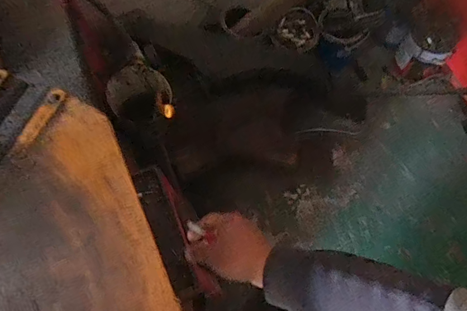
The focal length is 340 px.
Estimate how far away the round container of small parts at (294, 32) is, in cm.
112.6
